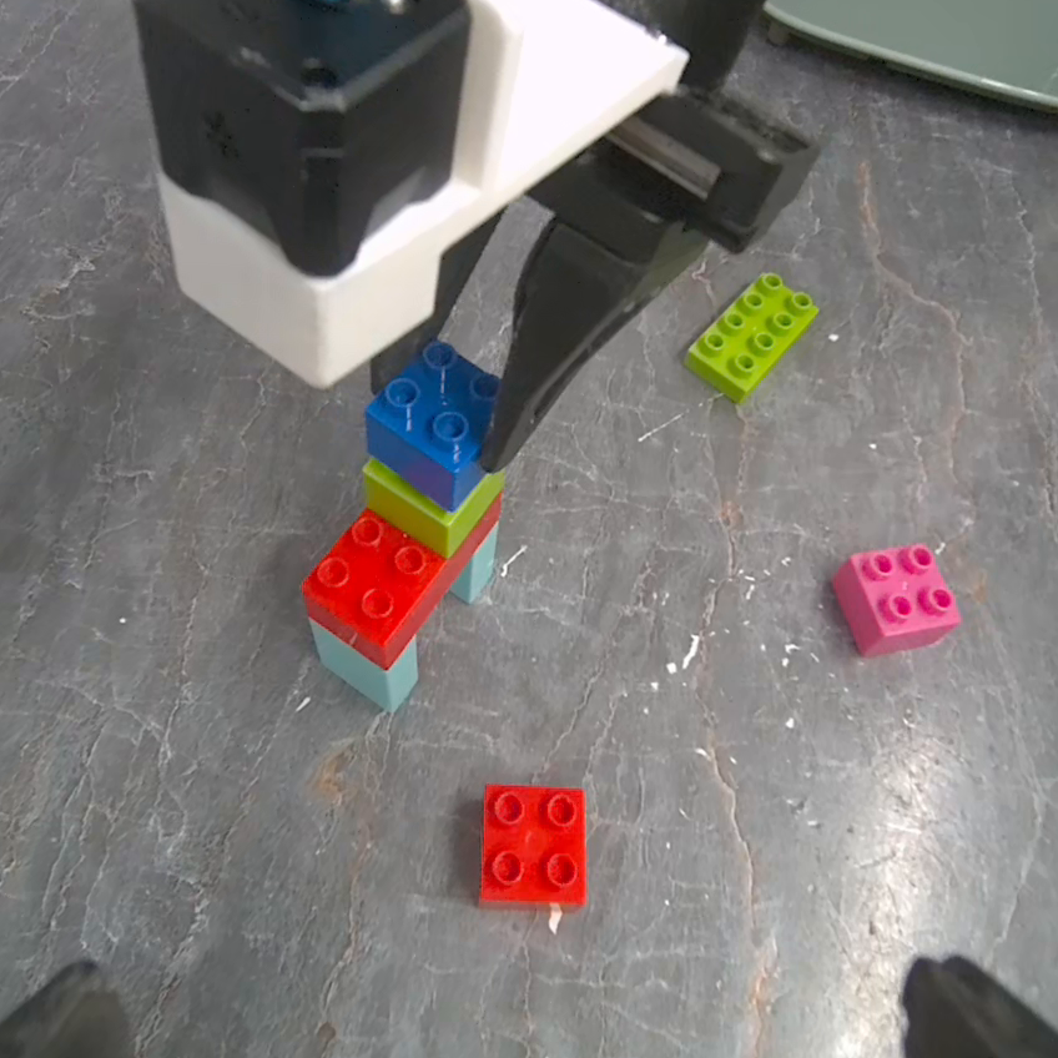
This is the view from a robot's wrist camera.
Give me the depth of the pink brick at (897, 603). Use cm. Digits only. 30.4
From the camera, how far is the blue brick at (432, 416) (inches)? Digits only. 8.9
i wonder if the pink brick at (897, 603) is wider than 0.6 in yes
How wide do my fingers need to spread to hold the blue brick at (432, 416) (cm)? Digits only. 3.1
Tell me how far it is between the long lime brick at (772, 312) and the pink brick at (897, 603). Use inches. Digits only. 5.6
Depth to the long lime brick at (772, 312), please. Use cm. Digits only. 38.3
